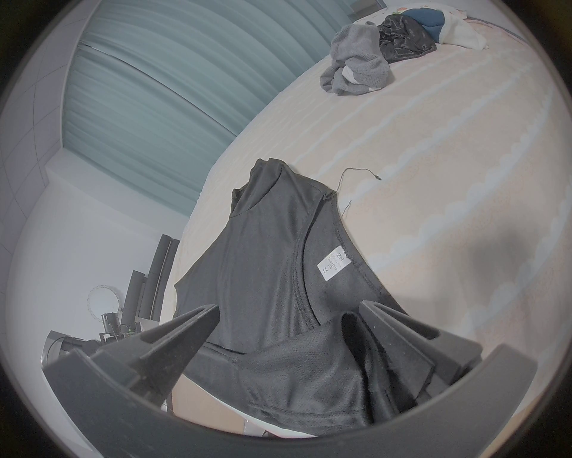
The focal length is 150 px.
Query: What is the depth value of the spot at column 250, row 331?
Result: Roughly 177 millimetres from the viewpoint.
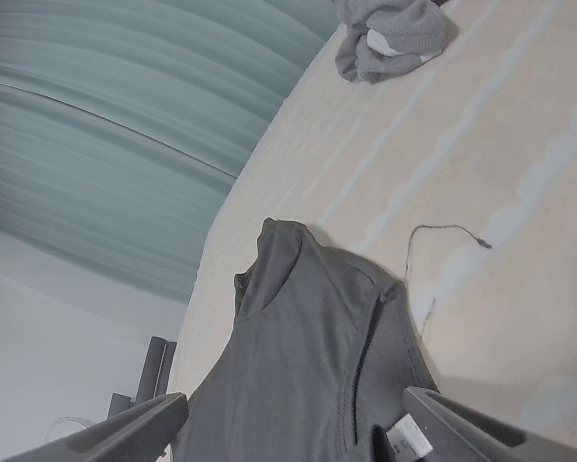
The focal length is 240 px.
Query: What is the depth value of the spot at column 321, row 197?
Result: Roughly 286 millimetres from the viewpoint.
